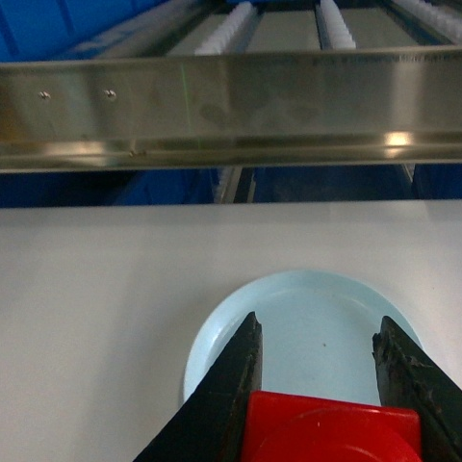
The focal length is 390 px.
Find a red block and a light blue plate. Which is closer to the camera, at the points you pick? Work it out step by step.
Red block: at (289, 427), depth ≈ 6.7 cm
Light blue plate: at (319, 317), depth ≈ 33.8 cm
Comparison: 6.7 < 33.8
Closer to the camera: red block
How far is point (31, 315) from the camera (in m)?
0.359
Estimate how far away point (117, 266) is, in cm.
39.6
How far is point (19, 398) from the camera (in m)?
0.306
